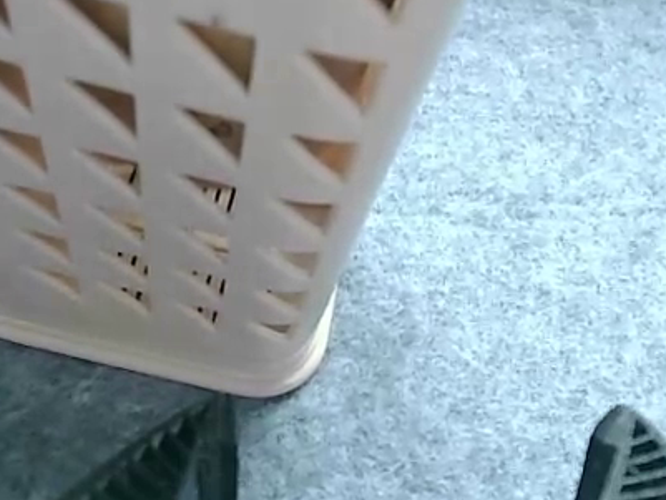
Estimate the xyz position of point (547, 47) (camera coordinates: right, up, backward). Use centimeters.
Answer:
(7.3, 6.9, -26.1)

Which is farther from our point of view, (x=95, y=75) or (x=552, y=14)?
(x=552, y=14)

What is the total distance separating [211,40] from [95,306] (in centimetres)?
8.7

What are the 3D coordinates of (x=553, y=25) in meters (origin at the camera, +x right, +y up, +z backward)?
(0.076, 0.078, -0.266)

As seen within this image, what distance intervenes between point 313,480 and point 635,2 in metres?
0.21

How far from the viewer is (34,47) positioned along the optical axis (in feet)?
0.32

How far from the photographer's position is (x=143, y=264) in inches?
5.79

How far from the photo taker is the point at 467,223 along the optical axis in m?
0.22

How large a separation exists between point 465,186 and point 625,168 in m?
0.06

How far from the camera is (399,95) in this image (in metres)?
0.10

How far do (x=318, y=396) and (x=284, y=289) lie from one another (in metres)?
0.05

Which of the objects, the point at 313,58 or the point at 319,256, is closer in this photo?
the point at 313,58

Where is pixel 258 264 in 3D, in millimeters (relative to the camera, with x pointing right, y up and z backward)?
(-14, -3, -138)

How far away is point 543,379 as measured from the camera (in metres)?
0.20

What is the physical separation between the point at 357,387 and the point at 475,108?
10.3cm

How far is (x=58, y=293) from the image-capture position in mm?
161

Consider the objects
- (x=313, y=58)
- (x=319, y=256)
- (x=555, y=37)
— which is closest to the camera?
(x=313, y=58)

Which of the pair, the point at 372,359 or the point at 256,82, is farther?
the point at 372,359

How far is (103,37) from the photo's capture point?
9.5 centimetres

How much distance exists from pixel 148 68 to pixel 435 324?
0.12 metres

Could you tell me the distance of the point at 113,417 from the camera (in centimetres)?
17.4

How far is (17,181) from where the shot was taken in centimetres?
12.7

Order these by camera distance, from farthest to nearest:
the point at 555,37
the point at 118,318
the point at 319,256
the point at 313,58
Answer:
the point at 555,37 > the point at 118,318 > the point at 319,256 > the point at 313,58
